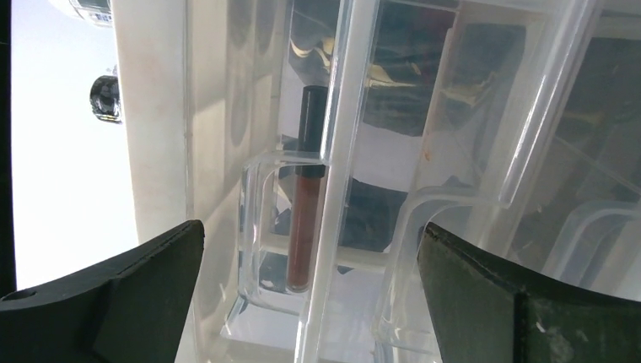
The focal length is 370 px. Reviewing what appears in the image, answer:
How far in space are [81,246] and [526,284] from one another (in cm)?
100.4

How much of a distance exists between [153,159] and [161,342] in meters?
0.092

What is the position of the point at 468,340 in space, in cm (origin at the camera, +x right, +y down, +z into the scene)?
(4.0, 4.3, 9.9)

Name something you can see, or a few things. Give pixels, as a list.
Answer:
- red tube (305, 221)

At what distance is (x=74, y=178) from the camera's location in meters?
0.820

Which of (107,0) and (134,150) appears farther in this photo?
(107,0)

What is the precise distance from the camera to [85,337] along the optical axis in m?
0.072

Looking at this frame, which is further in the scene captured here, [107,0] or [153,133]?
[107,0]

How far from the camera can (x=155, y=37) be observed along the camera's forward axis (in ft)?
0.497

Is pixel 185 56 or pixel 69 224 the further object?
pixel 69 224

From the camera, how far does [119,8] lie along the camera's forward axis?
0.149 meters

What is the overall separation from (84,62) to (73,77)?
0.149 feet

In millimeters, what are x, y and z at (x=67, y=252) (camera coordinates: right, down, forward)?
(-616, 174, 870)

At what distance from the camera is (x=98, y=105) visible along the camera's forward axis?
0.837ft

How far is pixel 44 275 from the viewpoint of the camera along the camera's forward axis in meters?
0.901

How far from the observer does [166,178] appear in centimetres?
17.4

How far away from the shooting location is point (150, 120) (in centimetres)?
16.4

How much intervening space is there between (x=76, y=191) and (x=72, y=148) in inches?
3.95
